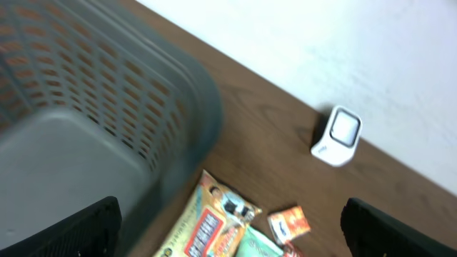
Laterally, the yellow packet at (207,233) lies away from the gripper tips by 0.04 metres left.
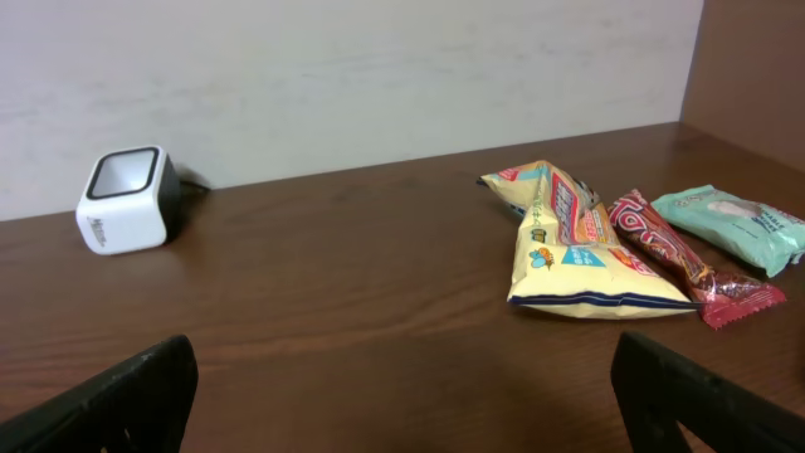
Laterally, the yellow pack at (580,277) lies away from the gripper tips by 0.12 metres right.
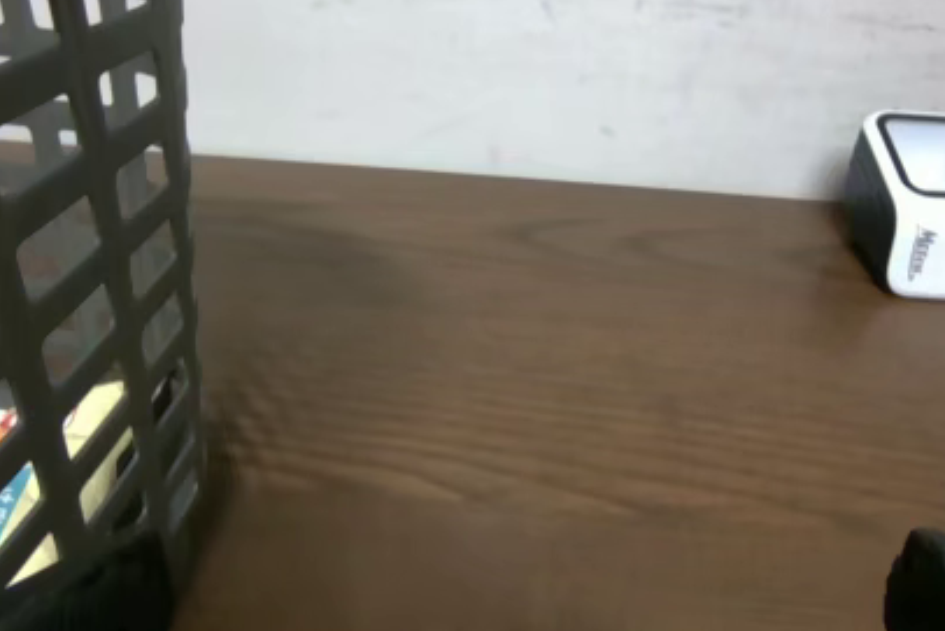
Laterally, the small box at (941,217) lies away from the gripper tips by 0.25 metres right.
